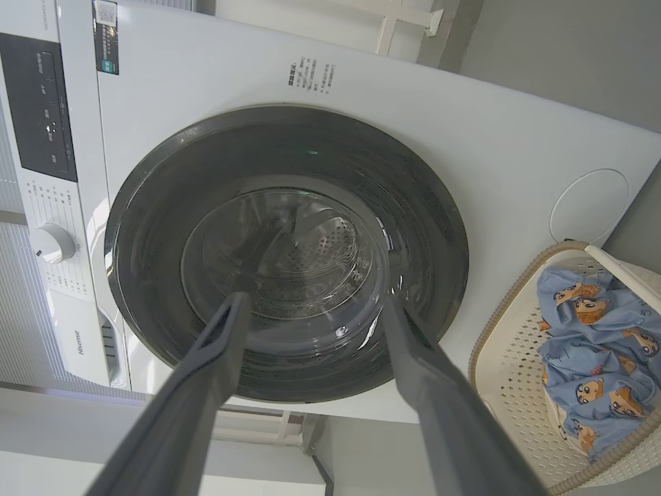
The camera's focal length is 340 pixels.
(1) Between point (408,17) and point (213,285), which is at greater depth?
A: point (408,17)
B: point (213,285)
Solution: A
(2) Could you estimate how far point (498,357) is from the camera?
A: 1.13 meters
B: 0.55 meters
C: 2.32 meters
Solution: B
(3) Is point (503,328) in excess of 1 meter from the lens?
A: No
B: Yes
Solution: A
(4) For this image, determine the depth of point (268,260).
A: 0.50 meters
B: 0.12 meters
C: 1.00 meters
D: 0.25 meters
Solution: A
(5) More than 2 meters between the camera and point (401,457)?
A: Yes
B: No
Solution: B
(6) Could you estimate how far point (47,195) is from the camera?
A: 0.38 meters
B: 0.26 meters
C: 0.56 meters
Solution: A
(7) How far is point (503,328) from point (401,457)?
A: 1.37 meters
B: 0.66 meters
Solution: B
